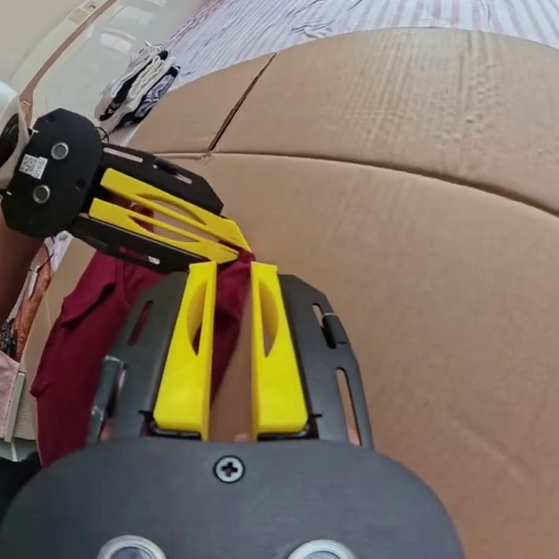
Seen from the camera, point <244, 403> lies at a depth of 0.26 m.
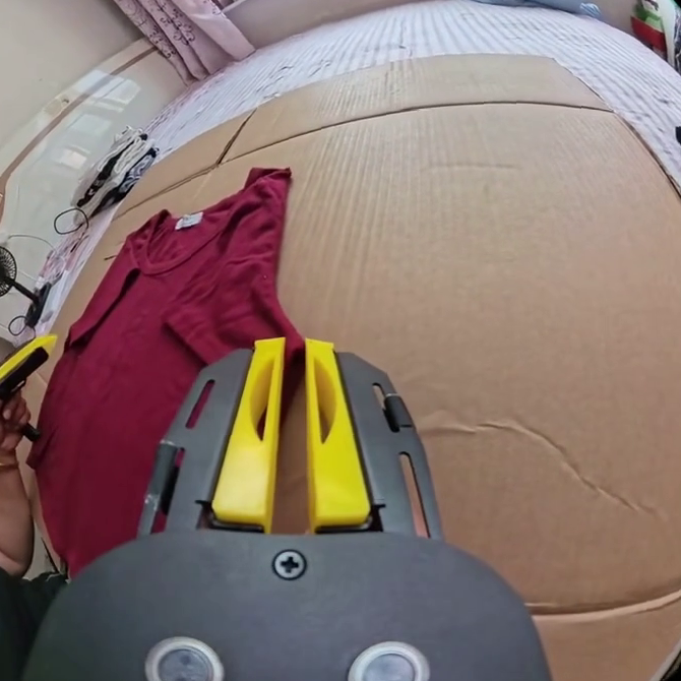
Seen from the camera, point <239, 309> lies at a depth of 0.31 m.
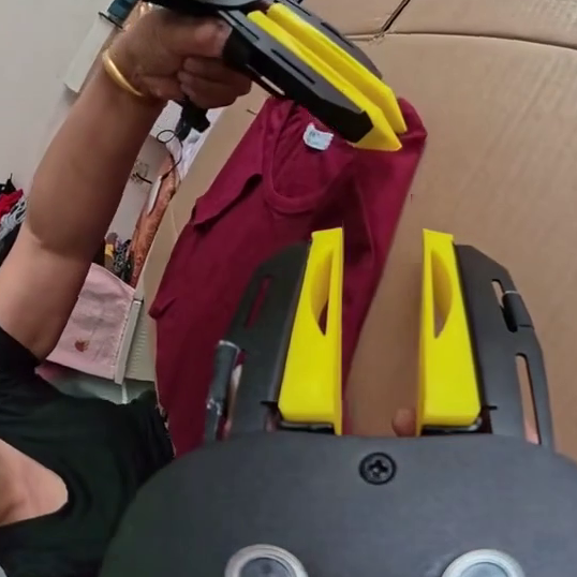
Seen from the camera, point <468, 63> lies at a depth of 0.24 m.
